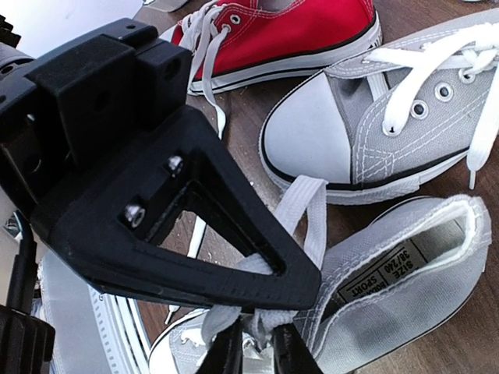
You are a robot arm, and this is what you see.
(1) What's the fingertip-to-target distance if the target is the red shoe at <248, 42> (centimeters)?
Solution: Approximately 19.0 cm
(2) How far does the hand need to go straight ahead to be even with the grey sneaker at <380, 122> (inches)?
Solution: Approximately 2.0 in
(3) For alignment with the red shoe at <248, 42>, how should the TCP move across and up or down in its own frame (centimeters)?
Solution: Left: 0.6 cm, up: 11.4 cm
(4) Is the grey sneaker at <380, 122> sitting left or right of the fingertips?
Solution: Right
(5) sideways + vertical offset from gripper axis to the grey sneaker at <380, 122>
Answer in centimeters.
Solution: Right: 5.7 cm, up: 6.9 cm
